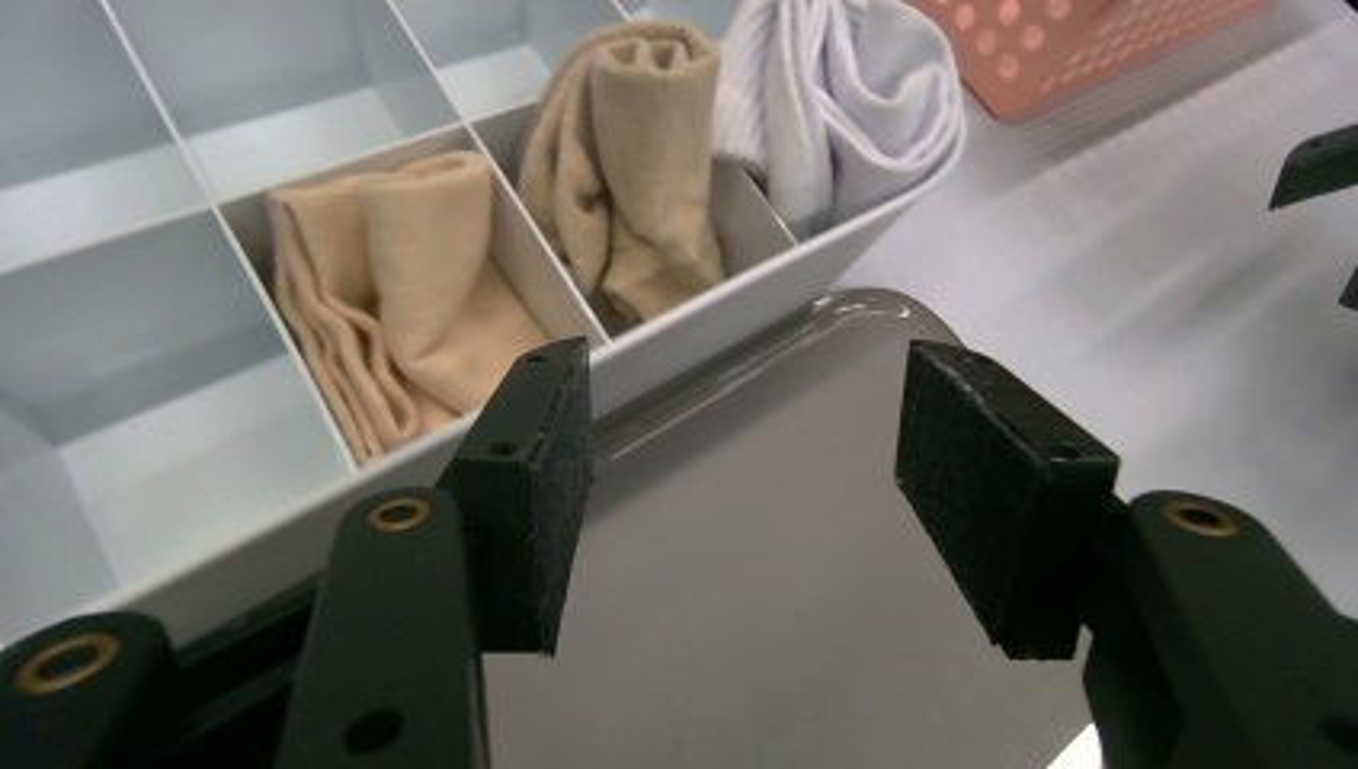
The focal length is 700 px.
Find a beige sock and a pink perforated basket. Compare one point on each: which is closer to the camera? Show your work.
Beige sock: at (616, 174), depth ~ 17.2 cm
Pink perforated basket: at (1039, 49), depth ~ 28.2 cm
Compare the depths: 17.2 < 28.2
Closer: beige sock
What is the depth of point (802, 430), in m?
0.229
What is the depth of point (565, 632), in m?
0.189
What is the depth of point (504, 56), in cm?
25.8
